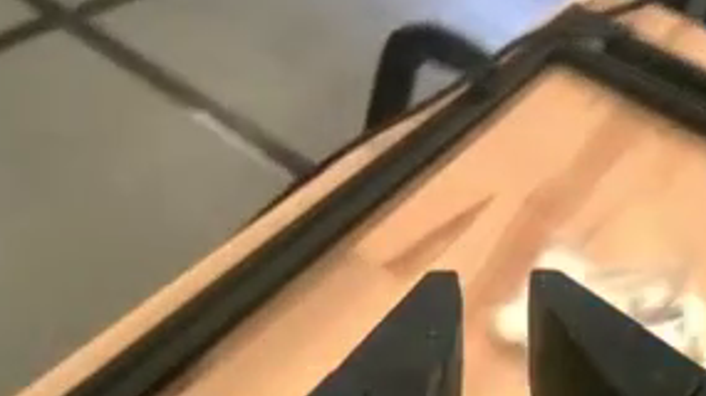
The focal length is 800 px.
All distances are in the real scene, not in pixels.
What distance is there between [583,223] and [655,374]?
1.529 ft

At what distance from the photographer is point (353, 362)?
3.03 inches

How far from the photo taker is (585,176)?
0.561 meters

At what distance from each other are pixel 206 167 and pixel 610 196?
52.48 inches

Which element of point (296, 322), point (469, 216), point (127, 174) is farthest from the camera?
point (127, 174)

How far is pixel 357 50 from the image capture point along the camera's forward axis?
7.278 feet

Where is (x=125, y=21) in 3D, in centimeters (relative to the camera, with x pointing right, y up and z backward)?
(-59.5, 47.0, -216.8)

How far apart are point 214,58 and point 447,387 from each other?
2090 mm

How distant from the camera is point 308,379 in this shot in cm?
40.5

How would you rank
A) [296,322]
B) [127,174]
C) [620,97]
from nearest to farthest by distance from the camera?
1. [296,322]
2. [620,97]
3. [127,174]

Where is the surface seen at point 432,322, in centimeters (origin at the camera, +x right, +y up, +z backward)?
(0.9, -1.3, -8.6)

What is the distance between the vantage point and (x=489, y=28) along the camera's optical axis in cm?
242.4

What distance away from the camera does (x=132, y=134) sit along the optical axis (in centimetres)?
183.0

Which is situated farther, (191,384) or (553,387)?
(191,384)

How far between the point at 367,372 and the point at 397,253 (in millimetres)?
405

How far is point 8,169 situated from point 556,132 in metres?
1.393

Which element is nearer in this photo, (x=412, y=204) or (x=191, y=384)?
(x=191, y=384)

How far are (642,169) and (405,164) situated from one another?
0.615 feet

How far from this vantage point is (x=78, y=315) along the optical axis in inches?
57.24

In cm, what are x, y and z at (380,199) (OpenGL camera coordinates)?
(1.9, 0.0, -50.2)

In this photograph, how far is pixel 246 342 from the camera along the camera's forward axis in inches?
16.41

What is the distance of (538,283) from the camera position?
101 millimetres
